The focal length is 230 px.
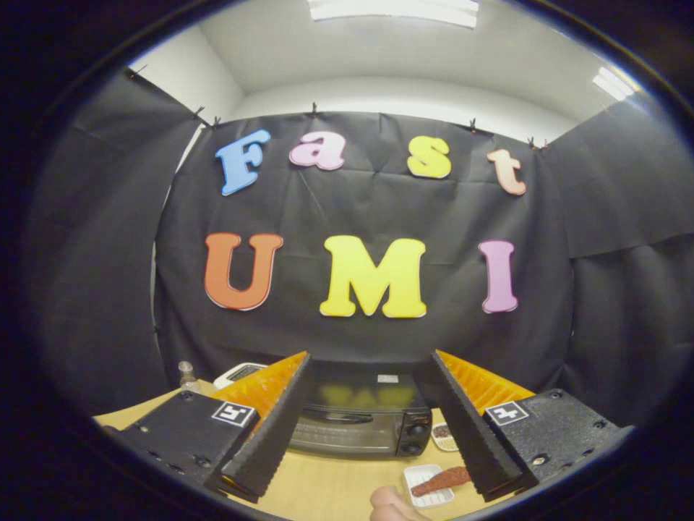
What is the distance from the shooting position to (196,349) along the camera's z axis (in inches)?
26.59

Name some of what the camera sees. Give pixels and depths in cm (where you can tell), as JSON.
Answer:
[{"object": "small white tray", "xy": [418, 477]}, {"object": "black toaster oven", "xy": [362, 416], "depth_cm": 31.3}, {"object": "small clear bottle", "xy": [186, 375]}, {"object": "wooden table", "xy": [331, 480]}]

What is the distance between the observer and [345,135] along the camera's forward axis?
2.861ft

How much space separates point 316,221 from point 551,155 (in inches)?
52.47

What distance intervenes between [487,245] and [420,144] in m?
0.57

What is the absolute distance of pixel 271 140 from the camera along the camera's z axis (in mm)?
875

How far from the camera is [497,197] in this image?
793 mm

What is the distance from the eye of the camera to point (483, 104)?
1.04 metres

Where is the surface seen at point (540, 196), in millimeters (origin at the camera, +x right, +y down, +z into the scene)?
(898, -359, 770)

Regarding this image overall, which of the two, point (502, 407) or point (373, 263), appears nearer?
point (502, 407)

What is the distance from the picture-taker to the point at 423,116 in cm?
98.3

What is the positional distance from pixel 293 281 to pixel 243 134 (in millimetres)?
858

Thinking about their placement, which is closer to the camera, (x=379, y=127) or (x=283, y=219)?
(x=283, y=219)

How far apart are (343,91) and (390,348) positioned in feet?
5.44

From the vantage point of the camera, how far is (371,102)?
1.06 meters

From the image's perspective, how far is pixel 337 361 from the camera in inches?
26.53

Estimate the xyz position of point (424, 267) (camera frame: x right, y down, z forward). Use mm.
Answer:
(258, 26, 748)

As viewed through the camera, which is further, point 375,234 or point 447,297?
point 375,234
